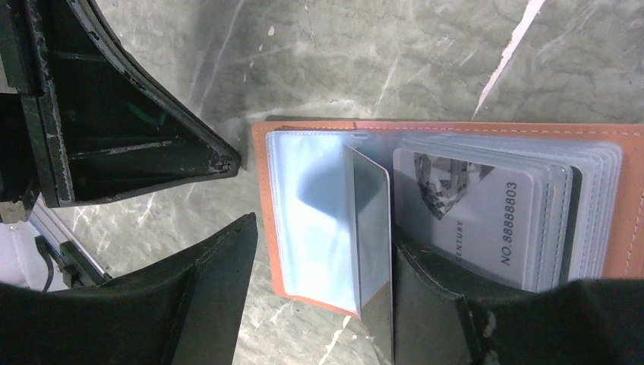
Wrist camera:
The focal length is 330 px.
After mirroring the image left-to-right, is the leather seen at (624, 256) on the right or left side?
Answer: left
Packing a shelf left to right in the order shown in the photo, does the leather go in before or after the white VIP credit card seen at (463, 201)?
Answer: after
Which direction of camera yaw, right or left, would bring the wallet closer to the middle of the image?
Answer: right
